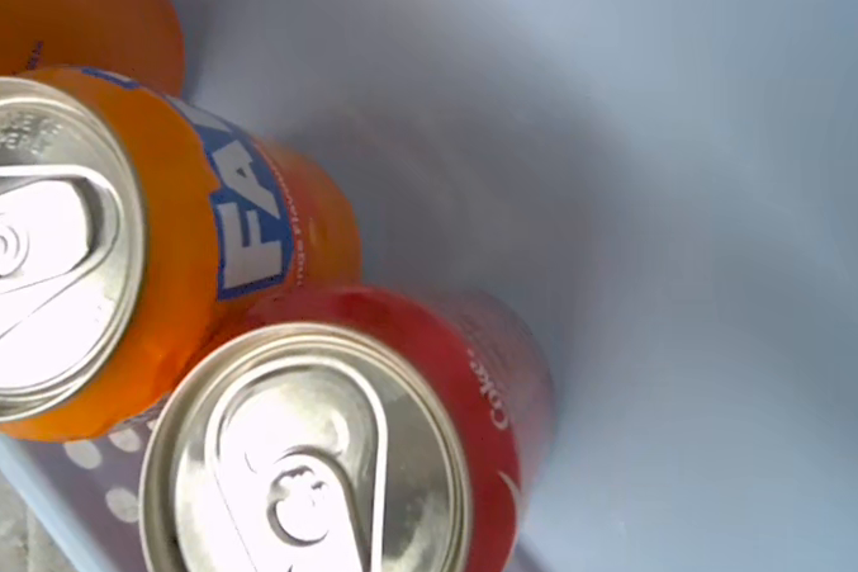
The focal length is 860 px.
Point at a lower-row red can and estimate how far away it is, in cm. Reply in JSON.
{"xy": [352, 434], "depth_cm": 13.7}
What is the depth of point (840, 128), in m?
0.234
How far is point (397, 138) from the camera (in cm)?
25.3
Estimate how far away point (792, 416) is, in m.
0.232
